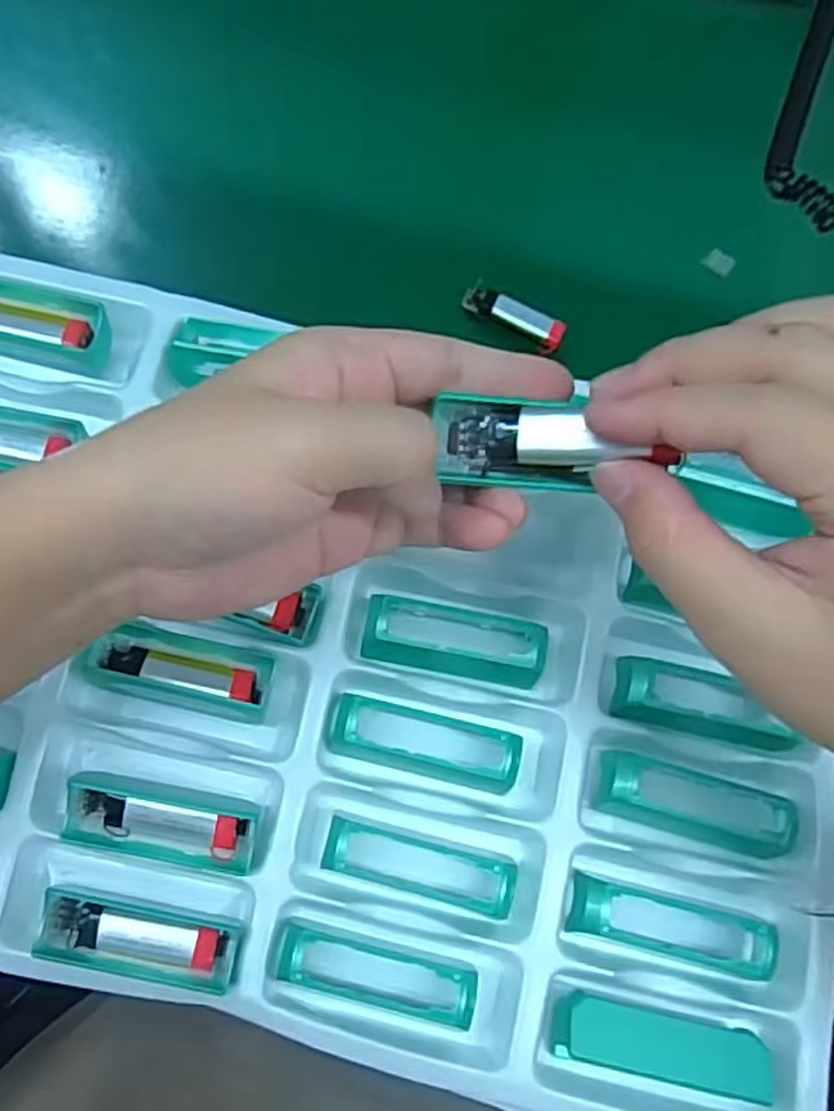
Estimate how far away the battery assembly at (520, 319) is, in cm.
49.3
